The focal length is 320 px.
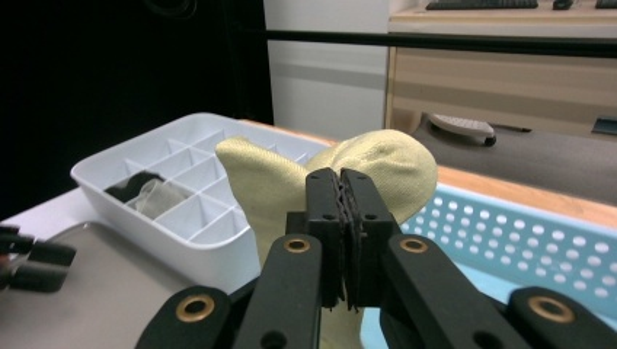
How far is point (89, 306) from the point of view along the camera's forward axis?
332mm

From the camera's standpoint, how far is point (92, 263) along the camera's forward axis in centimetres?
38.3

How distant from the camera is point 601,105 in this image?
3.733ft

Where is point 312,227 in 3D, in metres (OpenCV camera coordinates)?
(0.001, 0.013, 0.078)

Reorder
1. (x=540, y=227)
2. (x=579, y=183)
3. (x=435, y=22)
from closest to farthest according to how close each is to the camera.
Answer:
1. (x=540, y=227)
2. (x=435, y=22)
3. (x=579, y=183)

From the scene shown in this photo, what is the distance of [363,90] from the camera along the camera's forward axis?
62.65 inches

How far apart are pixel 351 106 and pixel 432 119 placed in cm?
63.4

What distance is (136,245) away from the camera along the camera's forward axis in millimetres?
403

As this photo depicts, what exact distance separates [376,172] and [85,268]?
405 mm

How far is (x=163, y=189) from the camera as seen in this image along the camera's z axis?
38.0 cm

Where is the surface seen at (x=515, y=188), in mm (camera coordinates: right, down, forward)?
(327, 22, 493)

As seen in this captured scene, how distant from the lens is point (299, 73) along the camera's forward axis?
174.1cm

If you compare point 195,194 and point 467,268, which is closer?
point 467,268

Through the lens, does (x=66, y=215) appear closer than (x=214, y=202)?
No

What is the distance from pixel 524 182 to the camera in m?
1.491

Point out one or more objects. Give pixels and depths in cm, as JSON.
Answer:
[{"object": "white compartment box", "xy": [189, 124], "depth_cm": 57.4}, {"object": "light blue basket", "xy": [510, 224], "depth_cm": 30.1}, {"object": "pale yellow sock", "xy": [379, 159], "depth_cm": 12.5}]

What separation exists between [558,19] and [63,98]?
173.9cm
